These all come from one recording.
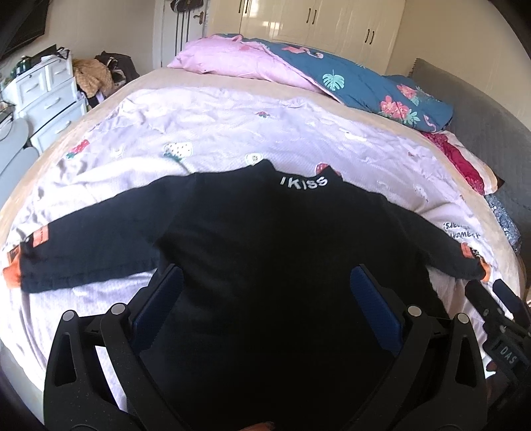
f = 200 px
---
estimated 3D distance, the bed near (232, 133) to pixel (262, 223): 264 millimetres
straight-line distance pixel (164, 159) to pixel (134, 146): 110 millimetres
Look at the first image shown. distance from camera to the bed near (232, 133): 440 millimetres
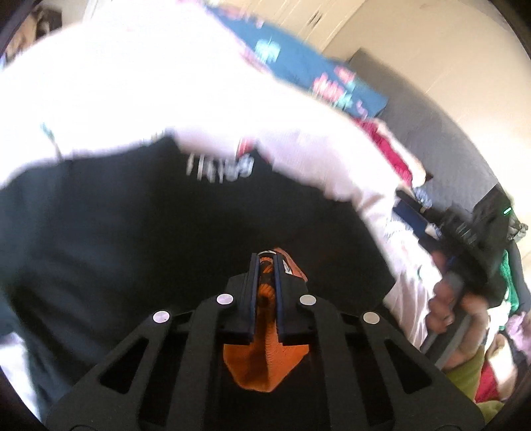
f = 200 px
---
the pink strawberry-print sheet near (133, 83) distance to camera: 247 millimetres
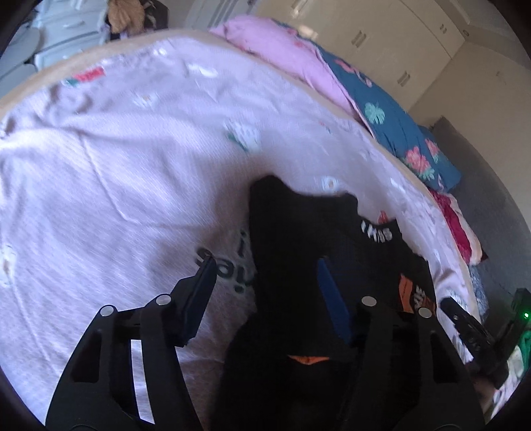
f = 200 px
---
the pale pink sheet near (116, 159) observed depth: 141 millimetres
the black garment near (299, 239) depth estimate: 171 millimetres
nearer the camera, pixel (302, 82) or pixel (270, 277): pixel (270, 277)
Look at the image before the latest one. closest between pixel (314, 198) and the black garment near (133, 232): the black garment near (133, 232)
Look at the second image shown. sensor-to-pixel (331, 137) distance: 542 millimetres
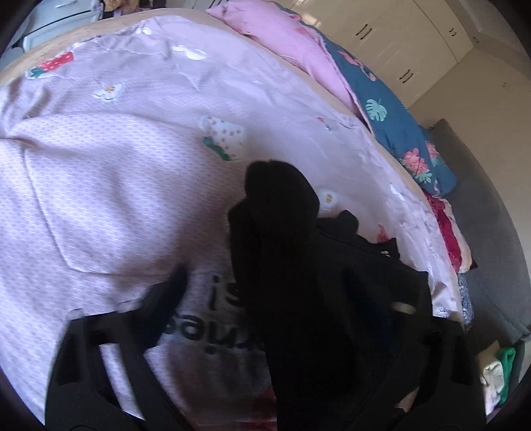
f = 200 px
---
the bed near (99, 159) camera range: 110 millimetres
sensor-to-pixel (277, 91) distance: 338 millimetres
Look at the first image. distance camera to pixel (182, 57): 852 millimetres
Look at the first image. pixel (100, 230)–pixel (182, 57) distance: 1137 millimetres
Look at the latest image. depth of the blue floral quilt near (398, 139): 797 millimetres
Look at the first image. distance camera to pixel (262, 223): 276 millimetres
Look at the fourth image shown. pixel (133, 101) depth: 152 millimetres
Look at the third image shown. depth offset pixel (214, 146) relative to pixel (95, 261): 105 millimetres
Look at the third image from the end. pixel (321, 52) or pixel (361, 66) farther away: pixel (321, 52)
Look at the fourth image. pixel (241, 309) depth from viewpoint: 134 millimetres
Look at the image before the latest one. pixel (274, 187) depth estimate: 199 millimetres
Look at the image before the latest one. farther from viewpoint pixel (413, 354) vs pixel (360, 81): pixel (360, 81)
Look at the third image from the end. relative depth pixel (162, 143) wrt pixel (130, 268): 76 millimetres
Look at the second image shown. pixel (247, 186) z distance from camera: 243 millimetres
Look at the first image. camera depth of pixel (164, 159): 323 millimetres
